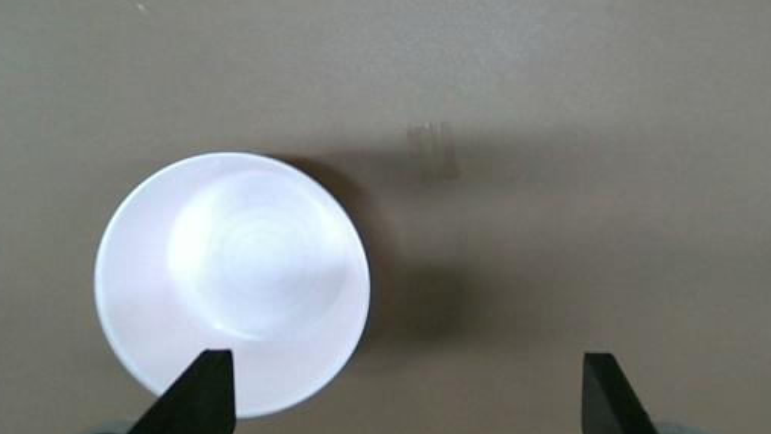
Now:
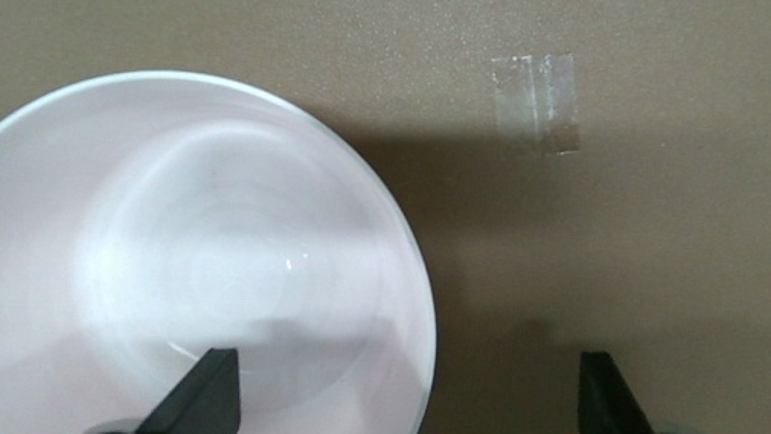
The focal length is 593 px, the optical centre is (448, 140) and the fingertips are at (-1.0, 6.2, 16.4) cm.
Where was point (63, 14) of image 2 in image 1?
[154, 110]
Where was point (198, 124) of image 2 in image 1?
[235, 172]
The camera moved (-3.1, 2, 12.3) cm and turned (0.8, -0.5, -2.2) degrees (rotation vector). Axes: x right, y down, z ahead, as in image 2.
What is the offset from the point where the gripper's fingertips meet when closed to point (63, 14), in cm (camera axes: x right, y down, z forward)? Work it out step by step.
In image 1: (154, 110)
Lens distortion: small
Corrected for the turn = (154, 110) rotated by (-0.8, 0.5, 2.2) degrees = (162, 107)
Disparity in x = 162 − 63 = 99 px
Pixels from centre = 162 − 448 = -286 px
Depth = (focal length × move right − pixels from centre × move ahead) / disparity = (593 × (-3.1) − (-286) × 12.3) / 99 = (-1838.3 − (-3517.8)) / 99 = 1679.5 / 99 = 17.0 cm
Right of the camera ≈ -11.2 cm
Down from the camera ≈ -3.7 cm
From the fingertips = (right, down, depth) − fingertips = (-11.2, -3.7, 17.0) − (-1.0, 6.2, 16.4) = (-10.2, -9.9, 0.6) cm
Between the fingers? no
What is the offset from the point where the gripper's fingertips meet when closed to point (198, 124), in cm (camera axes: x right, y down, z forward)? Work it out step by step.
In image 1: (235, 172)
Lens distortion: small
Corrected for the turn = (235, 172) rotated by (-0.8, 0.5, 2.2) degrees = (239, 172)
Disparity in y = 172 − 124 = 48 px
Pixels from centre = 172 − 140 = 32 px
Depth = (focal length × move down − pixels from centre × move ahead) / disparity = (593 × 2 − 32 × 12.3) / 48 = (1186 − 393.6) / 48 = 792.4 / 48 = 16.5 cm
Right of the camera = (x − centre x) × depth / focal length = (198 − 448) × 16.5 / 593 = -7.0 cm
Down from the camera = (y − centre y) × depth / focal length = (124 − 140) × 16.5 / 593 = -0.4 cm
From the fingertips = (right, down, depth) − fingertips = (-7.0, -0.4, 16.5) − (-1.0, 6.2, 16.4) = (-6.0, -6.6, 0.1) cm
Between the fingers? no
